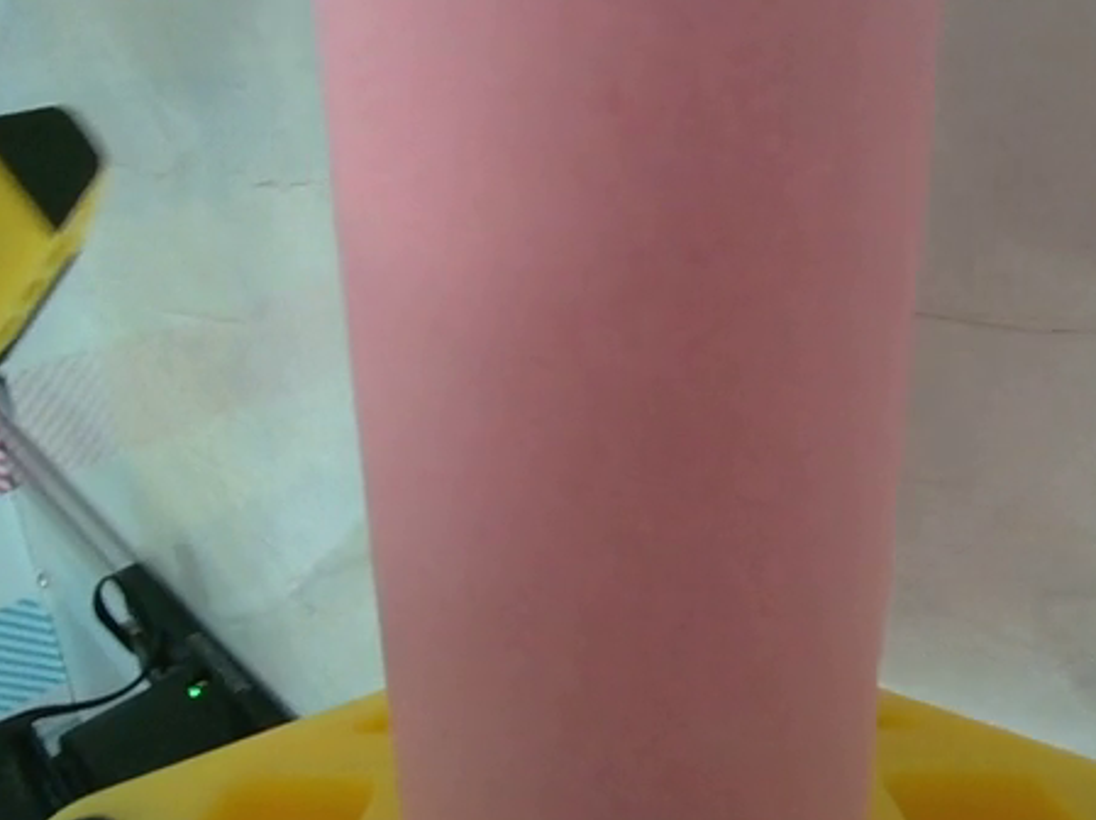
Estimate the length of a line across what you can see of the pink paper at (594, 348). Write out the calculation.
Actual size ~ 3.0 cm
Edges: (355, 348), (906, 348)
Size in pixels = 906 - 355 = 551 px
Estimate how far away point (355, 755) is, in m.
0.07
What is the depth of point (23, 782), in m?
0.36
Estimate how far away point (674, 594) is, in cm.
4.7
